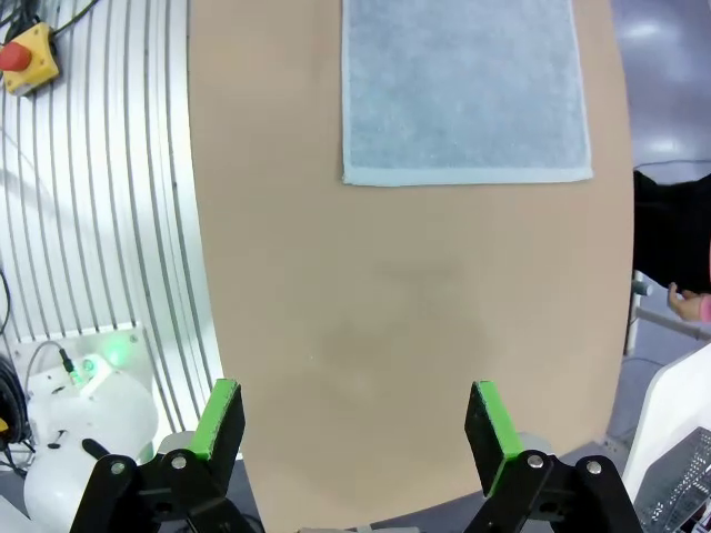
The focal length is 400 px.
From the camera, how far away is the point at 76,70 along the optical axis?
40.4 cm

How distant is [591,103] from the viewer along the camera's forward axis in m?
0.46

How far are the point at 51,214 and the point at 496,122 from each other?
0.59 meters

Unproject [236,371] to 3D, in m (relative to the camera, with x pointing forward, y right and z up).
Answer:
(0.401, -0.127, -0.101)

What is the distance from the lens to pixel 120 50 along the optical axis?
0.42m

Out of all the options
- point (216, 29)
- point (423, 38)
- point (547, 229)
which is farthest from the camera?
point (547, 229)

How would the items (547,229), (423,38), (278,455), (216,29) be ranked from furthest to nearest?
(547,229) → (278,455) → (423,38) → (216,29)

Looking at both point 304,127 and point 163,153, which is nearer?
point 304,127

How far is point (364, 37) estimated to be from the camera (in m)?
0.37

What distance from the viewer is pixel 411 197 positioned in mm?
416

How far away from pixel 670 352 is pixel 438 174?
1.86m

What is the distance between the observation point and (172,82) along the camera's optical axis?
44.8 centimetres

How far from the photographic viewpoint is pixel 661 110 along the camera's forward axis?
1619mm

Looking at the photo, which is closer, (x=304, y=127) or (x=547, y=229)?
(x=304, y=127)

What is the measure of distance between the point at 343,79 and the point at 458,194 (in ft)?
0.57

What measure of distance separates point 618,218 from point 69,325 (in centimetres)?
81.1

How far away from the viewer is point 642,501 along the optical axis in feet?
2.29

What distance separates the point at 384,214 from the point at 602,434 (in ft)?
1.89

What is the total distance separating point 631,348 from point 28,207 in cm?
239.1

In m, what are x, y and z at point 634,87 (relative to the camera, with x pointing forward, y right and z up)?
(1.538, 1.411, 0.956)

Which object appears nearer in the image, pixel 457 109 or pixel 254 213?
pixel 254 213

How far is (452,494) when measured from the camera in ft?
1.70

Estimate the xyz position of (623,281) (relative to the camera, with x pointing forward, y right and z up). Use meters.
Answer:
(0.532, 0.414, -0.010)
